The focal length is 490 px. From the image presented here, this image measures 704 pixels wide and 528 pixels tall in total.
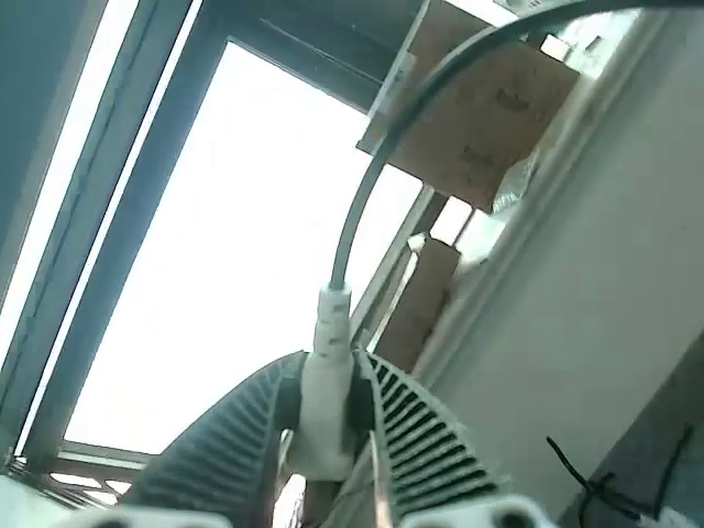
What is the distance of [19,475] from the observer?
81.4 cm

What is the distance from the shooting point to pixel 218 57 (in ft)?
2.253

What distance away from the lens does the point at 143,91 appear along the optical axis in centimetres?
64.7

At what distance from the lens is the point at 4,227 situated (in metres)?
0.593

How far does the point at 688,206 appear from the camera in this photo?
53.0cm

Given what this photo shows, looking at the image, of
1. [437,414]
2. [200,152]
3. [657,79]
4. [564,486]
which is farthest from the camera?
[200,152]

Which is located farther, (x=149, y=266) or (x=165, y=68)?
(x=149, y=266)

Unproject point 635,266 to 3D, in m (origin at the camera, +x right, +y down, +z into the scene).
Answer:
(0.295, 0.003, 0.551)

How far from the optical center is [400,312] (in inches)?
21.77

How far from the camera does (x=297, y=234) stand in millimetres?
796

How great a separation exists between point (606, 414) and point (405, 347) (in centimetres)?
26.1

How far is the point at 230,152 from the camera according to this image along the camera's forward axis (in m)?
0.752

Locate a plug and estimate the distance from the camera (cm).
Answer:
(322, 411), 11.5 cm

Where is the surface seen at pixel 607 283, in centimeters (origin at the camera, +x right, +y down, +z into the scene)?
(26.8, 2.1, 55.7)

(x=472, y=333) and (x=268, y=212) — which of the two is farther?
(x=268, y=212)

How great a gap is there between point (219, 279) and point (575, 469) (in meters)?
0.588

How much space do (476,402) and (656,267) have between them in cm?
25.3

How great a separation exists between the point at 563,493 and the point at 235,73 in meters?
0.718
